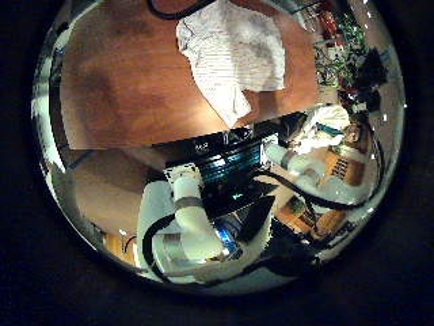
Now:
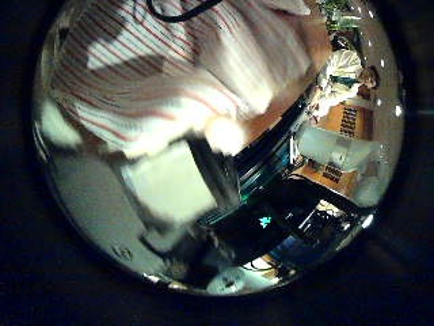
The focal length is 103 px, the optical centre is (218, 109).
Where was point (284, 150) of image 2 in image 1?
[256, 150]
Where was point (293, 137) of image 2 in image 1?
[263, 145]
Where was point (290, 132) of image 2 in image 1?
[262, 141]
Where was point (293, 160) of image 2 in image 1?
[262, 162]
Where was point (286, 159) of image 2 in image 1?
[257, 158]
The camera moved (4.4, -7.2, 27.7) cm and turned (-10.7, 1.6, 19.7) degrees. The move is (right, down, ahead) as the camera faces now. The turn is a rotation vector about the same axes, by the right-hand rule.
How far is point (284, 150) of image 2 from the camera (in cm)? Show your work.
Same point in image 1: (256, 150)
Lens distortion: too large to triangulate
Depth ≈ 23.9 cm
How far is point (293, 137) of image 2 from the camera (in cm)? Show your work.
Same point in image 1: (263, 145)
Lens distortion: too large to triangulate
Depth ≈ 23.6 cm
